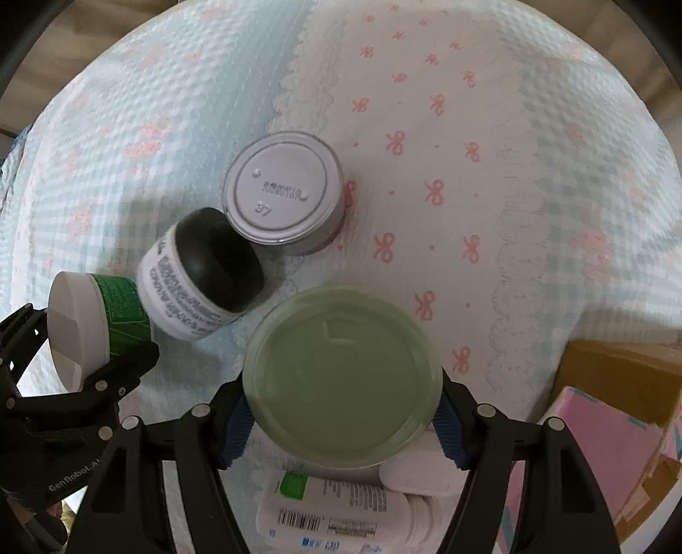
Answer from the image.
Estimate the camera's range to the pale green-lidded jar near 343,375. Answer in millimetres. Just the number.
79

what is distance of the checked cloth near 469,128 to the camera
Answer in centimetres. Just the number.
11.6

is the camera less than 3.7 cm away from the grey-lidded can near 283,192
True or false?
False

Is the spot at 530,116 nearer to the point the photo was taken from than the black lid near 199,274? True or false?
False

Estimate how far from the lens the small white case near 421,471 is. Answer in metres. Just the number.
0.111

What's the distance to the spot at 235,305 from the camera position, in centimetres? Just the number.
10.4

